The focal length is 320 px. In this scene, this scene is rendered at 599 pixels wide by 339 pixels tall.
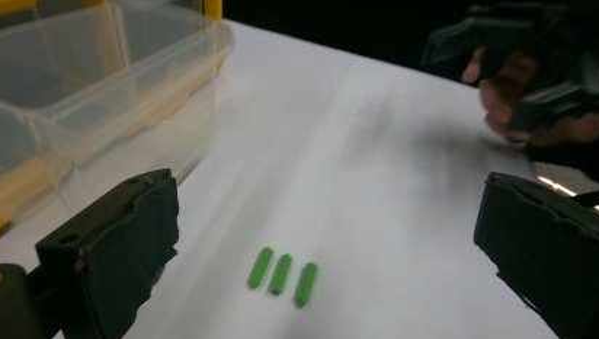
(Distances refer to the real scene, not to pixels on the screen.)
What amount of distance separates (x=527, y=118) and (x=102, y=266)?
228 mm

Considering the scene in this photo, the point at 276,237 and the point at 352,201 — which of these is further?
the point at 352,201

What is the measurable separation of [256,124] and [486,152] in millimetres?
239

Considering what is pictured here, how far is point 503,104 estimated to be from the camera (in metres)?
0.281

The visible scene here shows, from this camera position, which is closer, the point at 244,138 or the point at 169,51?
the point at 169,51

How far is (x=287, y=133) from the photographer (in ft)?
0.961

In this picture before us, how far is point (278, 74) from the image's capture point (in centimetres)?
37.7

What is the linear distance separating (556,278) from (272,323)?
13.1 cm

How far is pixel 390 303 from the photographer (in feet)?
0.604

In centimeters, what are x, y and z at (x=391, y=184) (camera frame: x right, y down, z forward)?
(7.7, 1.2, 26.5)

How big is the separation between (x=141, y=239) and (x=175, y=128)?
115 mm

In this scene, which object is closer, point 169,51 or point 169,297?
point 169,51

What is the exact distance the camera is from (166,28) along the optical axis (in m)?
0.187

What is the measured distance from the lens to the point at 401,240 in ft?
0.725

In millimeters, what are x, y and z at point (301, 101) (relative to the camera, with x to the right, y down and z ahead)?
(2, -74, 341)

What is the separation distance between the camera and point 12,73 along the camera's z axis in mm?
145

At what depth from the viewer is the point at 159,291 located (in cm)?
16.5

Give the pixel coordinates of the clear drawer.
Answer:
(98, 90)
